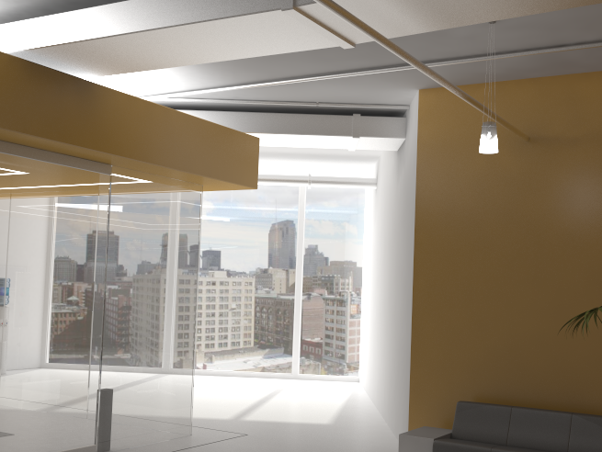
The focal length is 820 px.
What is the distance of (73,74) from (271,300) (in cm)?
1041

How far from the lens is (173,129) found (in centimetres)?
947

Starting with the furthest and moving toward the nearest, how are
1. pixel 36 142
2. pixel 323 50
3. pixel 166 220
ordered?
pixel 166 220 → pixel 323 50 → pixel 36 142

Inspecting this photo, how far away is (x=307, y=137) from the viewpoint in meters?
11.5

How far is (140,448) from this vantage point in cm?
949

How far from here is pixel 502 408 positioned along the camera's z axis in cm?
901

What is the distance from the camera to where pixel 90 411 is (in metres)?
8.95

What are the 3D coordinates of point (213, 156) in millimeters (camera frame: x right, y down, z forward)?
(-1090, -864, 10155)

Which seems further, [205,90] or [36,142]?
[205,90]

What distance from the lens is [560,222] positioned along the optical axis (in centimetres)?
925

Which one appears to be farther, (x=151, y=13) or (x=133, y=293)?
(x=133, y=293)

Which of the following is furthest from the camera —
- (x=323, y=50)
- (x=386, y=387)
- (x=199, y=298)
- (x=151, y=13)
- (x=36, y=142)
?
(x=199, y=298)

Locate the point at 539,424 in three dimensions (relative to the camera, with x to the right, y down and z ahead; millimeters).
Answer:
(2548, 2125, 8744)

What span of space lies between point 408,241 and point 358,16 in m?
4.85

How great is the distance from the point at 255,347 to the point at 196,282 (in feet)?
25.0

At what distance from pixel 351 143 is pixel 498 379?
4.10 metres

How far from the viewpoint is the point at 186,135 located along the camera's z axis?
31.7ft

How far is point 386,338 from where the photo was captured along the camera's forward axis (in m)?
12.8

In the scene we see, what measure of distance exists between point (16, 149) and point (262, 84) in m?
3.26

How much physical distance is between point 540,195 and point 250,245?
963 cm

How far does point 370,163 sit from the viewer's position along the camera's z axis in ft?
52.9

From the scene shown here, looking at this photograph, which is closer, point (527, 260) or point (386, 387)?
point (527, 260)

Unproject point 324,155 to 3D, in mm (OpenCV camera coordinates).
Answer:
(445, -1317, 15359)
